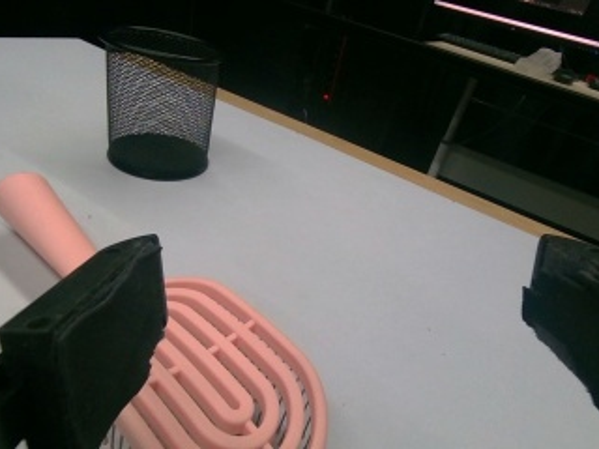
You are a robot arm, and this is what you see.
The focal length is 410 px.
the spot at (598, 178) depth estimate:
150.7 cm.
farther object (the spot at (328, 167) | the spot at (410, 124)):
The spot at (410, 124).
the spot at (429, 232) camera range:
35.3 cm.
spatial distance the spot at (285, 285) to the spot at (410, 124):
159.8 cm.
camera-to-spot at (285, 285) distance:
25.4 cm.
farther object (the spot at (124, 279) | the spot at (581, 214)):
The spot at (581, 214).
3D dist the spot at (581, 214) to the spot at (598, 178):
14.7 cm.
